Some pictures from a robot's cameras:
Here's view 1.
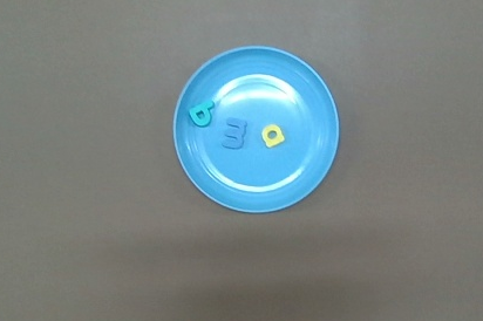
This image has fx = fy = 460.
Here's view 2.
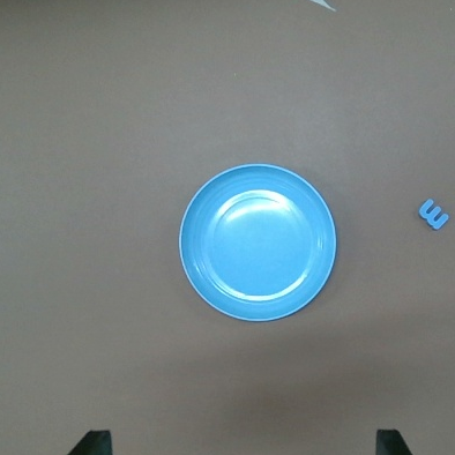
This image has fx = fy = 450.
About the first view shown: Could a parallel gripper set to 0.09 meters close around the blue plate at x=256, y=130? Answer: No
